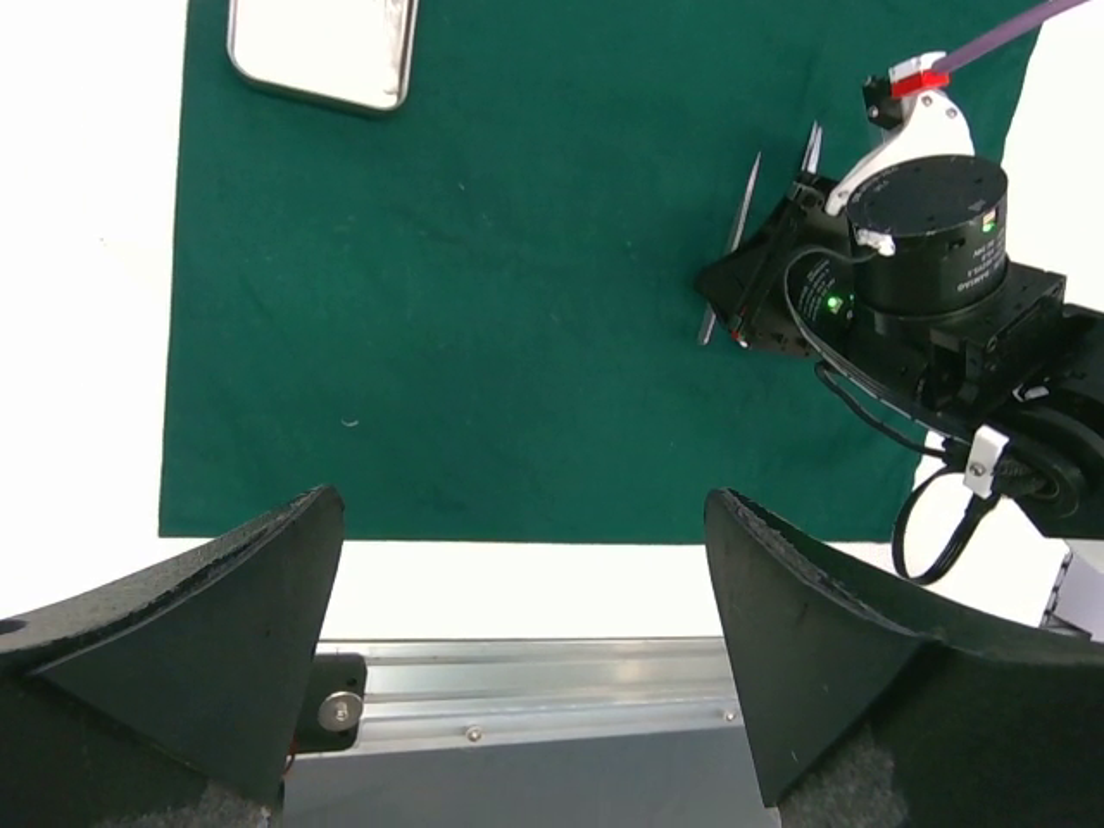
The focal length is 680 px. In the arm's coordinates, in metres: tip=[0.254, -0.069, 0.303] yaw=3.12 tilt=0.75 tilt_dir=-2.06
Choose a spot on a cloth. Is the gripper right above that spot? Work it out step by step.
Cloth: at (439, 309)
Where the gripper would land: (365, 348)
Error right in the picture ≈ 0.046 m
Error up in the picture ≈ 0.022 m
Picture right, in the arm's axes = (cos(yaw), sin(yaw)) = (cos(3.12), sin(3.12)) = (-1.000, 0.022)
Picture up, in the arm's axes = (-sin(yaw), cos(yaw)) = (-0.022, -1.000)
Move = error right × picture right + error up × picture up = 0.046 × (-1.000, 0.022) + 0.022 × (-0.022, -1.000) = (-0.046, -0.021) m
New position = tip + move = (0.254, -0.069) + (-0.046, -0.021) = (0.208, -0.090) m
Distance to move = √((-0.046)² + (-0.021)²) = 0.051 m
Lined up (within 0.02 m)? 0.051 ≥ 0.02, so no
